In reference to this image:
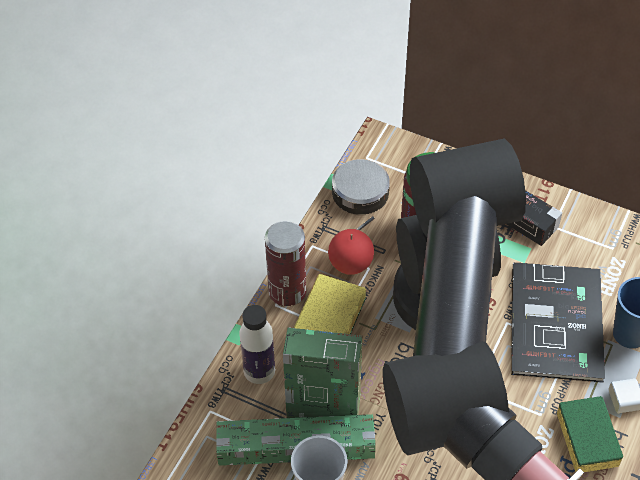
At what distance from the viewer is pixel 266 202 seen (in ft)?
8.82

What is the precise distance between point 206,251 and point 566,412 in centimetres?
120.8

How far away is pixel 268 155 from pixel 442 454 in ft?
4.37

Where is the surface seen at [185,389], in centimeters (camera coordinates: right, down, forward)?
(-26.7, 29.7, 240.6)

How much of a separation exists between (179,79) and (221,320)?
703 millimetres

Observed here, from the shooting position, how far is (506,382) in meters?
1.62

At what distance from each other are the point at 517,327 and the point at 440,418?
41.1cm

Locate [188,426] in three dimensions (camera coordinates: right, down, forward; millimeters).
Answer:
(-171, 243, 1580)

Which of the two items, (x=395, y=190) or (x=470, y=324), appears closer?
(x=470, y=324)

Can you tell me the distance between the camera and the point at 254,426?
1538 millimetres

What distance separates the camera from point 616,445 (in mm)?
1528

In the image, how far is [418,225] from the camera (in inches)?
61.42

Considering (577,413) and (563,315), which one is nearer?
(577,413)

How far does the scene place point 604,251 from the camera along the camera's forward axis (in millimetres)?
1744

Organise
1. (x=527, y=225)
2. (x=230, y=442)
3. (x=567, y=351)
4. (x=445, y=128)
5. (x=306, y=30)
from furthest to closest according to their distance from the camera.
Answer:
(x=306, y=30), (x=445, y=128), (x=527, y=225), (x=567, y=351), (x=230, y=442)

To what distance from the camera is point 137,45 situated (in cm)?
298.6

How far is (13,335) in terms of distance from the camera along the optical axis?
8.150 ft
